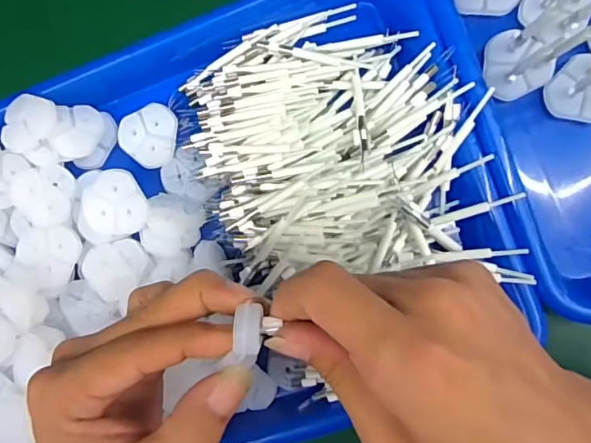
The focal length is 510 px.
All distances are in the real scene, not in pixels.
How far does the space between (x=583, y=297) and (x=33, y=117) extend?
12.88 inches

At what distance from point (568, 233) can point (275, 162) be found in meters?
0.171

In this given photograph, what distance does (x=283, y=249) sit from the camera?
27.7cm

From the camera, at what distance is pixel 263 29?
30.5 centimetres

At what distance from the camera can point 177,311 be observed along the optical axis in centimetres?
20.5

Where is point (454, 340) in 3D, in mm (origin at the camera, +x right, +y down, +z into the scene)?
(50, 38, 169)

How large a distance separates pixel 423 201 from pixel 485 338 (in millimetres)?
127

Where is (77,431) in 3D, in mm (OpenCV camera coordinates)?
(-88, 84, 191)

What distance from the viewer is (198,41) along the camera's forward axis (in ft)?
1.031

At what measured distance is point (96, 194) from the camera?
0.926ft

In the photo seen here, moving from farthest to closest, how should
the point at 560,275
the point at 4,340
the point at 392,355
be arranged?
1. the point at 560,275
2. the point at 4,340
3. the point at 392,355

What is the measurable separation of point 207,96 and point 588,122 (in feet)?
0.705

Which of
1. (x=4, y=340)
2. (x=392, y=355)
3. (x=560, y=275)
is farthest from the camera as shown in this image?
(x=560, y=275)

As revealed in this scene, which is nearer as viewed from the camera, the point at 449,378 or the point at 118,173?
the point at 449,378

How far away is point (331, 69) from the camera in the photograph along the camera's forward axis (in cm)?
29.3

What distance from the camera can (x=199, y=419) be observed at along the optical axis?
190 millimetres

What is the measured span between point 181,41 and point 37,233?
0.485ft

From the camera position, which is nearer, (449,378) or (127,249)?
(449,378)

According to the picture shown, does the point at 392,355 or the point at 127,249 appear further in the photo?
the point at 127,249

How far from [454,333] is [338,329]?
0.121 ft

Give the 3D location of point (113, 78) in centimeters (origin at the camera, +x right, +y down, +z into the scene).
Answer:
(-12.0, -9.3, 31.9)

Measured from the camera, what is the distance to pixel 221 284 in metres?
0.210

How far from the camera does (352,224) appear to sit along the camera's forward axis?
276mm
